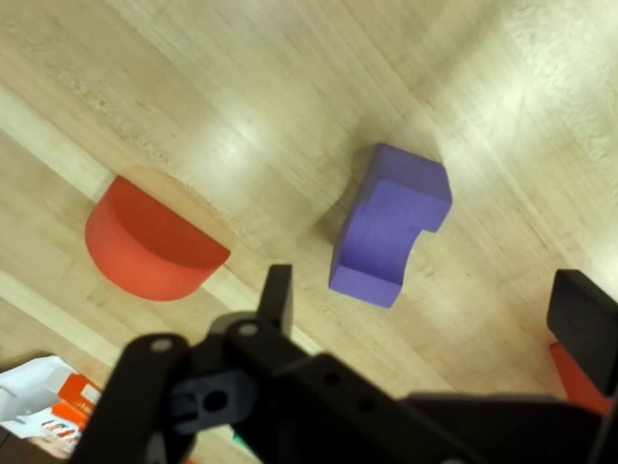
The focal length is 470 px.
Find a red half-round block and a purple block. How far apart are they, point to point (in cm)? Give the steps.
Red half-round block: at (150, 258), depth ≈ 25.4 cm
Purple block: at (376, 241), depth ≈ 24.3 cm
Offset in the image plane ≈ 12.1 cm
Depth offset = 25.4 − 24.3 = 1.1 cm
Distance = √(offset in the image plane² + depth offset²) = √(12.1² + 1.1²) = 12.1 cm
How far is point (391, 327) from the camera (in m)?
0.323
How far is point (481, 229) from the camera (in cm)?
27.0
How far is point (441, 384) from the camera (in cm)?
35.4
